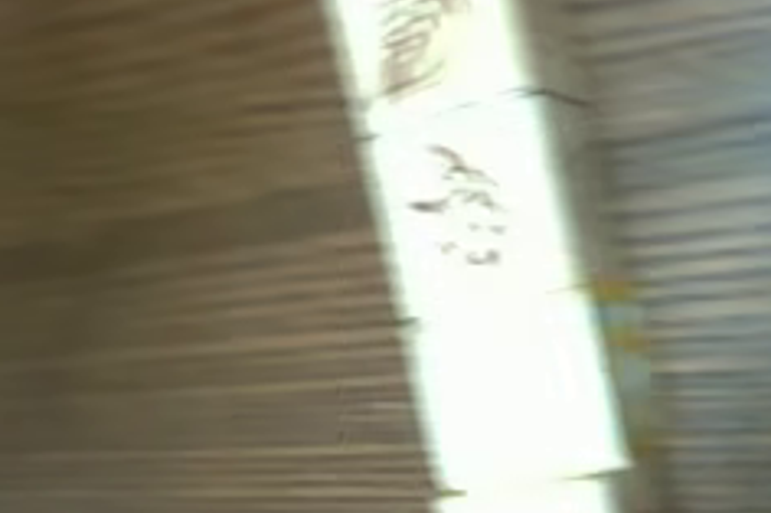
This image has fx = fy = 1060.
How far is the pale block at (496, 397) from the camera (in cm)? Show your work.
Actual span ~ 3.2 cm
Endpoints: (421, 411), (611, 376)
Span in pixels = sqrt((611 - 421)**2 + (411 - 376)**2) = 193 px
Distance from the camera = focal length * actual span / span in pixels = 1060 * 3.2 / 193 = 17.6 cm
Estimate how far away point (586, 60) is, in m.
0.19
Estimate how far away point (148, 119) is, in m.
0.23
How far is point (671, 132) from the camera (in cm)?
18.3
